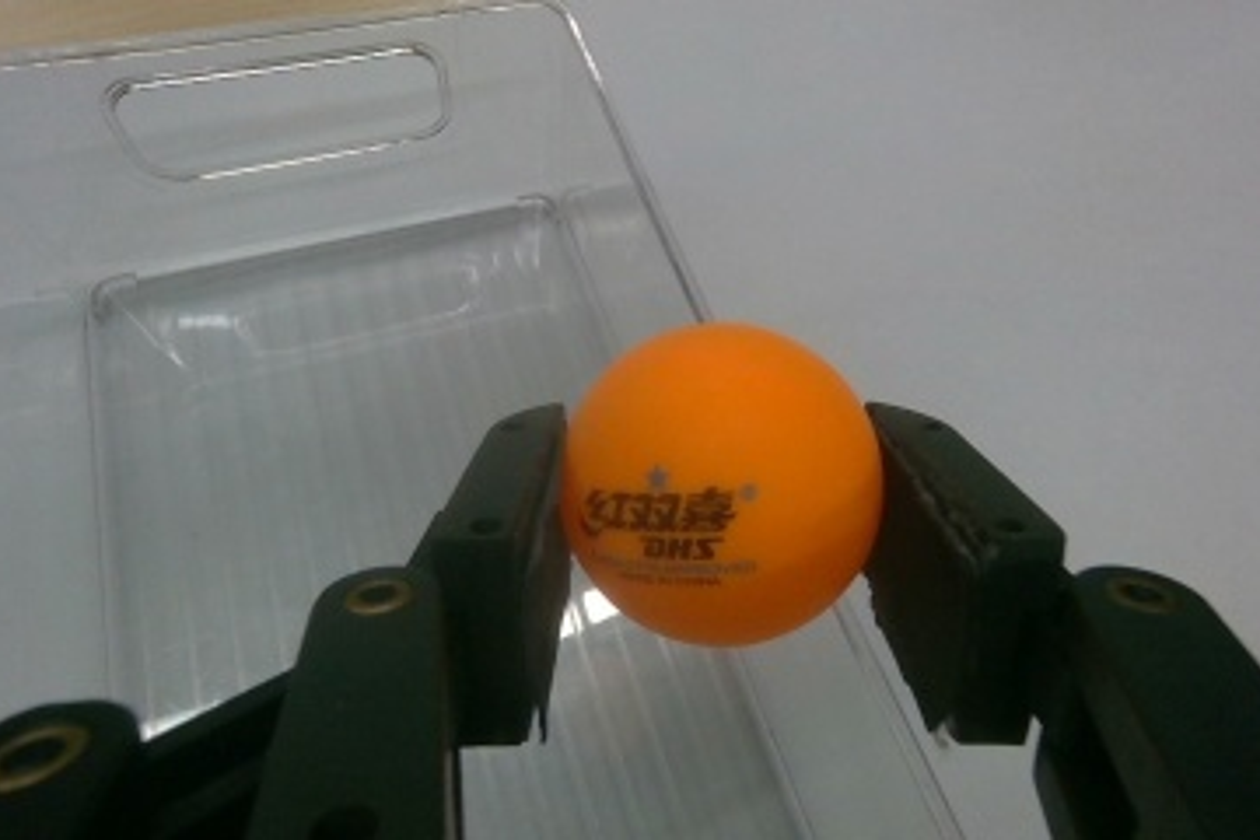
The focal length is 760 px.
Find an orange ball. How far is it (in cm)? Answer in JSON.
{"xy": [719, 505], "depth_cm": 7.0}
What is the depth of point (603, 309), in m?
0.253
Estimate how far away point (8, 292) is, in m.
0.233
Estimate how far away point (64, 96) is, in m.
0.180
